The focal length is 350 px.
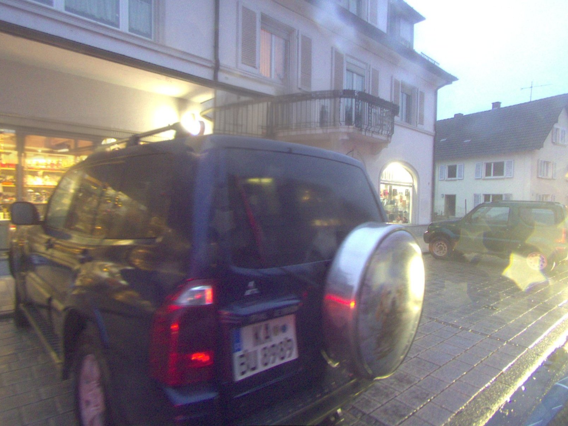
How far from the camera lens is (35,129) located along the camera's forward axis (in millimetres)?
6201

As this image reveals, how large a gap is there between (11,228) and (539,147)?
31027mm

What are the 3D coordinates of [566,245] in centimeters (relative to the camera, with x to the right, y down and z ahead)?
(633, 69, 791)

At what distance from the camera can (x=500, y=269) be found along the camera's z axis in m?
8.54

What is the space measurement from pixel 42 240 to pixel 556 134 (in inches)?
1313

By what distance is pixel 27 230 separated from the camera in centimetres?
328

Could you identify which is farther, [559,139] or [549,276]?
[559,139]

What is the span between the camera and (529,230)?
8474 millimetres

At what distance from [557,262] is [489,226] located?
6.64 ft

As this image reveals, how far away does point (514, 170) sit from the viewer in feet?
86.5

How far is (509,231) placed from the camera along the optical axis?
8.72 meters

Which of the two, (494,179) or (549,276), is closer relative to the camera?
(549,276)

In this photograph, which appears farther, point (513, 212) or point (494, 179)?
point (494, 179)

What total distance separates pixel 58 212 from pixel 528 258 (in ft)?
31.3

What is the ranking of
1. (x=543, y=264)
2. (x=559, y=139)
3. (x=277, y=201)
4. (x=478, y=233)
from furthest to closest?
(x=559, y=139)
(x=478, y=233)
(x=543, y=264)
(x=277, y=201)

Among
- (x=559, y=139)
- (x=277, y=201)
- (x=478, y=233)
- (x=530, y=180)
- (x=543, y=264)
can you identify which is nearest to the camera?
(x=277, y=201)

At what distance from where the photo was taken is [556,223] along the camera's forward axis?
819cm

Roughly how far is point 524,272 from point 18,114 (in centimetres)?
1084

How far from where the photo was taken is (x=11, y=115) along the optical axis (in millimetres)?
5943

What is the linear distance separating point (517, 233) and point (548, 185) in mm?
22901

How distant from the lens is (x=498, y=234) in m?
8.92

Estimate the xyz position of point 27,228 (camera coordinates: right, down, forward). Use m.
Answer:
(-2.41, 0.14, 3.31)

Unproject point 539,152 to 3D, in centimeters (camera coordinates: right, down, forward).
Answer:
(1859, -421, 2560)
